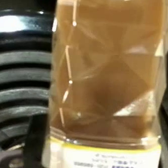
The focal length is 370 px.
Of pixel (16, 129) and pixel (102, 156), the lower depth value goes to pixel (102, 156).
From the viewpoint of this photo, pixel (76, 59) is 190 millimetres away.
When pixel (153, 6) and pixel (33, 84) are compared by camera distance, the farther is pixel (33, 84).
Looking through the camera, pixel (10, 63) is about 238 millimetres away.
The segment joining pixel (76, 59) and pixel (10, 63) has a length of 65 millimetres.
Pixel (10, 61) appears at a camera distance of 236 millimetres.
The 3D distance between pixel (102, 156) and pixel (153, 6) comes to 80 millimetres.
